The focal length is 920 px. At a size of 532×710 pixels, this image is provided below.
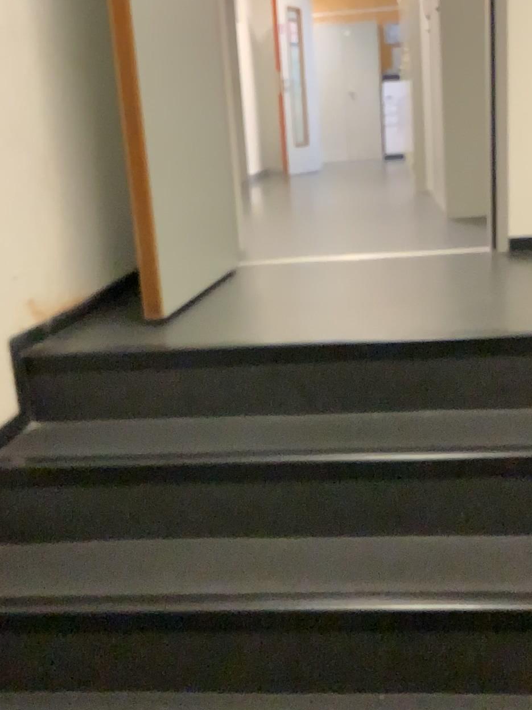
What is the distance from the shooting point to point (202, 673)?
1620 mm

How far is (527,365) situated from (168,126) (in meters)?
1.17

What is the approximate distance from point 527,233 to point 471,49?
4.75ft

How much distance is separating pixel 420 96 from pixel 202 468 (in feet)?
10.5

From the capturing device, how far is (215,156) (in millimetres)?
2818

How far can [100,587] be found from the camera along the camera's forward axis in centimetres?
171

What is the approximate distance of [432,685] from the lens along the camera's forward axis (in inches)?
61.4

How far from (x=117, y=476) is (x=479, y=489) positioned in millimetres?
721

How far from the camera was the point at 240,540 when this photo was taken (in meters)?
1.82

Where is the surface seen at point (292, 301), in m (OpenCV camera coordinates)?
(0.07, -0.15, 2.54)

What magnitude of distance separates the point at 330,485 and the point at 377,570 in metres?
0.20

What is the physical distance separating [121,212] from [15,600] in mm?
1497

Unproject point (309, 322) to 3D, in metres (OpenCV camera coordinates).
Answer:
(0.11, -0.08, 2.26)

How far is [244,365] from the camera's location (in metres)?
2.04

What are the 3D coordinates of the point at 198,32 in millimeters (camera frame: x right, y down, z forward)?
(-199, -949, 2714)

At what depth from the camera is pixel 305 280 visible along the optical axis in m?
2.87

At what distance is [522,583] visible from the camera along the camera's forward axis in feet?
5.22

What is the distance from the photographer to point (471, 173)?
169 inches
